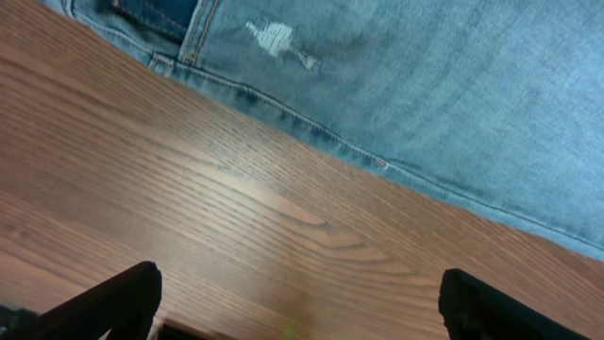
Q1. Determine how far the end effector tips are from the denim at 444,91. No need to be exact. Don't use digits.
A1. sixteen centimetres

